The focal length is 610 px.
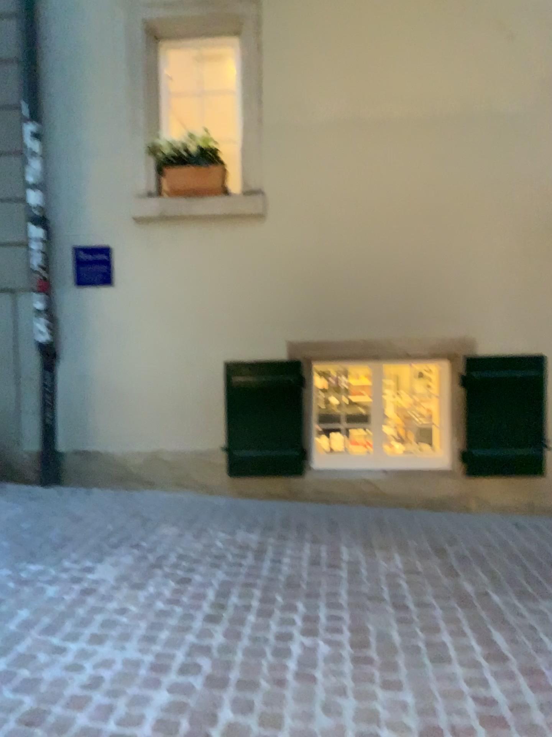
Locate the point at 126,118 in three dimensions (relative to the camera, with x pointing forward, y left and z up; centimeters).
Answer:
(430, 104, 170)

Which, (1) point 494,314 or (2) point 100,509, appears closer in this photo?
(2) point 100,509

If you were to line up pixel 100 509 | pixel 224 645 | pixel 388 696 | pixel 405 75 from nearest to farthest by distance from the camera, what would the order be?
1. pixel 388 696
2. pixel 224 645
3. pixel 100 509
4. pixel 405 75

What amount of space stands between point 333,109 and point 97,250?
1.90 m

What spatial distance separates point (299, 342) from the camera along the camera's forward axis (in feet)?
14.2

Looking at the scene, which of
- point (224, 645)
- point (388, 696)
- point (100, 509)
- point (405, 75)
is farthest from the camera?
point (405, 75)

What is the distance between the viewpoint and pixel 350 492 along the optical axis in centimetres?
432

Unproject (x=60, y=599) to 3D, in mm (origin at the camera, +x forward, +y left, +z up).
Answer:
(2717, 950, -1055)

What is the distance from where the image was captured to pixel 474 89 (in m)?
4.09

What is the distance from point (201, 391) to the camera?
4.40 meters

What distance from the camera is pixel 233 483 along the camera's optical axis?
4.31m

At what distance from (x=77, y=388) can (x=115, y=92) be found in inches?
82.7

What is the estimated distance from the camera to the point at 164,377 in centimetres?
440

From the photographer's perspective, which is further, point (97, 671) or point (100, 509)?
point (100, 509)

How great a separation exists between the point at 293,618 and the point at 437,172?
3009 millimetres

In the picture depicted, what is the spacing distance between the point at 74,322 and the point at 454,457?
2854mm

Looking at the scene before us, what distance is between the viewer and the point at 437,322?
4273mm

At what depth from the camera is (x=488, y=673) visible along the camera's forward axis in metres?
2.28

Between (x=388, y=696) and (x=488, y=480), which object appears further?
(x=488, y=480)

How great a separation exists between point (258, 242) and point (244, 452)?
4.85 feet

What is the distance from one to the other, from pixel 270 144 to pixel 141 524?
264 centimetres

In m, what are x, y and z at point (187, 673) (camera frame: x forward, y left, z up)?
(2.22, 0.32, -1.13)

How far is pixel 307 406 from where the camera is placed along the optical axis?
453 cm
